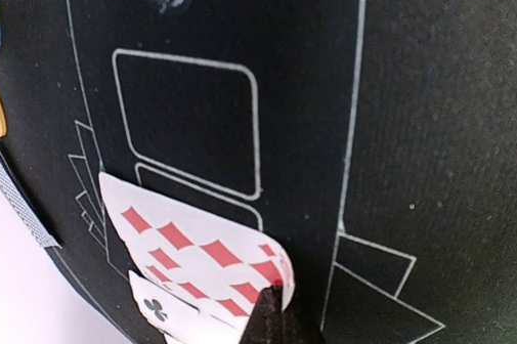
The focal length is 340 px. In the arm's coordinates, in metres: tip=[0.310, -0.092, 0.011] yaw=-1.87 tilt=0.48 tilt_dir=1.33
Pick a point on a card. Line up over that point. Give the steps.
Card: at (210, 260)
Where the gripper would land: (284, 297)
Gap right in the picture ≈ -0.026 m
Gap up in the picture ≈ 0.006 m
Picture right, in the arm's axes = (cos(yaw), sin(yaw)) = (cos(-1.87), sin(-1.87)) = (-0.295, -0.956)
Picture up, in the arm's axes = (-sin(yaw), cos(yaw)) = (0.956, -0.295)
Move = gap right × picture right + gap up × picture up = -0.026 × (-0.295, -0.956) + 0.006 × (0.956, -0.295) = (0.013, 0.023) m
New position = tip + move = (0.310, -0.092) + (0.013, 0.023) = (0.323, -0.069) m
Distance to move = √(0.013² + 0.023²) = 0.026 m
Already lined up (within 0.02 m)? 0.026 ≥ 0.02, so no
